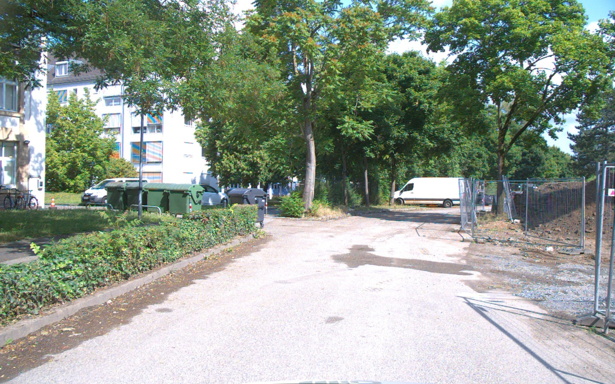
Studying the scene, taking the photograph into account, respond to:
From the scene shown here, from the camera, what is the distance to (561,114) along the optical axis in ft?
76.7

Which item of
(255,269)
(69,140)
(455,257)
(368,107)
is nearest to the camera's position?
(255,269)

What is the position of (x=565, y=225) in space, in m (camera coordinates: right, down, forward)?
(9.64, 1.33, 19.70)

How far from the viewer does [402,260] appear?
12790mm

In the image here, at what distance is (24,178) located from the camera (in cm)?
2638

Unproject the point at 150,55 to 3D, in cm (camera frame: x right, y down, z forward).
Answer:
(-240, -189, 765)

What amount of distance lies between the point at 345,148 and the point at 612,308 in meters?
28.4

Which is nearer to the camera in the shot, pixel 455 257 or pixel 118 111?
pixel 455 257

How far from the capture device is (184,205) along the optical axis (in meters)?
21.8

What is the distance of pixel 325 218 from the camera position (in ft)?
83.4

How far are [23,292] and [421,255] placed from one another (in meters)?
10.4

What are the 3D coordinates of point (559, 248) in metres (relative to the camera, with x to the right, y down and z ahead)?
(7.56, 1.74, 15.81)

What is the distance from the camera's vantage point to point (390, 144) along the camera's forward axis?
34.5 metres

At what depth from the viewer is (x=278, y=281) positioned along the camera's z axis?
9090 mm

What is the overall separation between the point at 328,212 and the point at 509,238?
10.0 meters

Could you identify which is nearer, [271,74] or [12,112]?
[271,74]

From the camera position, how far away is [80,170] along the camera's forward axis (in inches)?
1640

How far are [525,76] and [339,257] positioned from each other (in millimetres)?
17751

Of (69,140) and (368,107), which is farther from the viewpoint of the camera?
(69,140)

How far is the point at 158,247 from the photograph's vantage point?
8875 millimetres

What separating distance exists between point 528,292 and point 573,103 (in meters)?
17.1

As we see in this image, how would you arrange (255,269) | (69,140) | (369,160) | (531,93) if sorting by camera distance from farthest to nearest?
(69,140) → (369,160) → (531,93) → (255,269)

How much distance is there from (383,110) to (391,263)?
19283 mm
